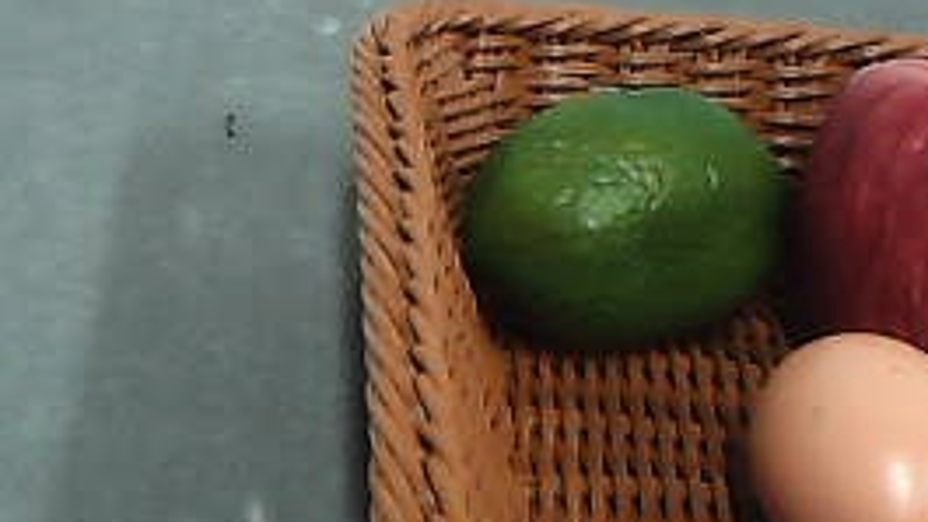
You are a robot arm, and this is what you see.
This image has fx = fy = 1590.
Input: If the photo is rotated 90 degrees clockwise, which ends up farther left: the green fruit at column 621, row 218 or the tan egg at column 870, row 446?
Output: the tan egg
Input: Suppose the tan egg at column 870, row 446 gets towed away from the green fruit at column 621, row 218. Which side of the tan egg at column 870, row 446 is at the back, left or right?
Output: left
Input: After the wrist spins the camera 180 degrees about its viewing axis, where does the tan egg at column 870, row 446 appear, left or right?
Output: left
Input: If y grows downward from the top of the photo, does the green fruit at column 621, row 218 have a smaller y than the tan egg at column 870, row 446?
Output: yes
